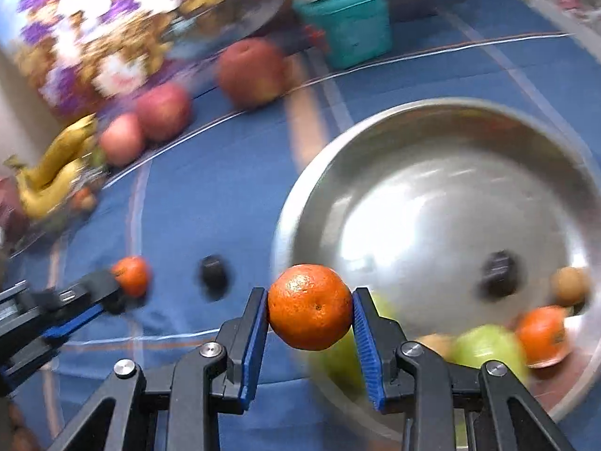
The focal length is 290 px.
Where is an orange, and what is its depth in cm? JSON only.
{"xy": [309, 302], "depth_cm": 11.0}
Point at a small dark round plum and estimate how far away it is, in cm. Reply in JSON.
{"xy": [500, 281], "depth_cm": 13.9}
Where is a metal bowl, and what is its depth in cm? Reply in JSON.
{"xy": [406, 205], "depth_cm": 19.9}
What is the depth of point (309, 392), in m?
0.161
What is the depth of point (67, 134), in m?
0.274
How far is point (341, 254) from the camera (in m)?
0.197
